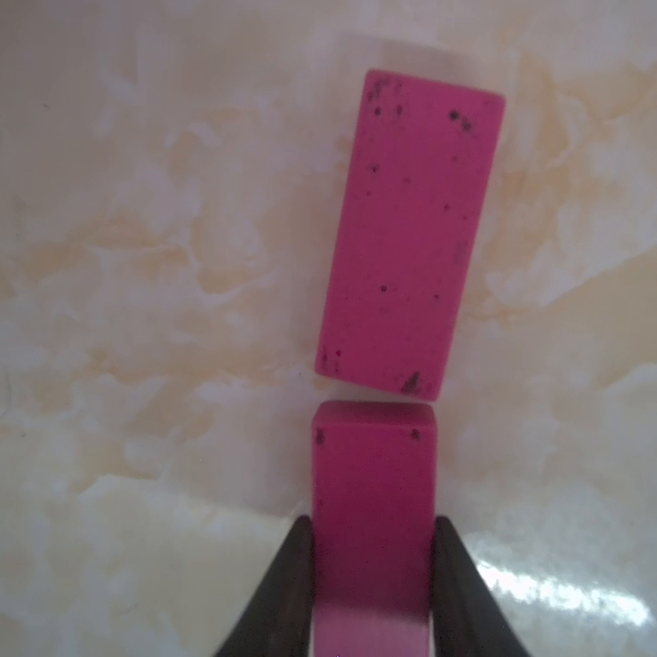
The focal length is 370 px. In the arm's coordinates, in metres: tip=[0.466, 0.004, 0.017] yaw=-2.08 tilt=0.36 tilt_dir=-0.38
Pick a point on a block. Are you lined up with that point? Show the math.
Block: pixel (370, 441)
Where the gripper would land: (373, 534)
Error right in the picture ≈ 0.001 m
Error up in the picture ≈ 0.028 m
Picture right, in the arm's axes = (cos(yaw), sin(yaw)) = (cos(-2.08), sin(-2.08)) = (-0.487, -0.873)
Picture up, in the arm's axes = (-sin(yaw), cos(yaw)) = (0.873, -0.487)
Move = error right × picture right + error up × picture up = 0.001 × (-0.487, -0.873) + 0.028 × (0.873, -0.487) = (0.024, -0.015) m
Target = tip + move = (0.466, 0.004) + (0.024, -0.015) = (0.490, -0.011) m
Length of the move = √(0.024² + (-0.015)²) = 0.028 m
Lined up (within 0.02 m)? 0.028 ≥ 0.02, so no
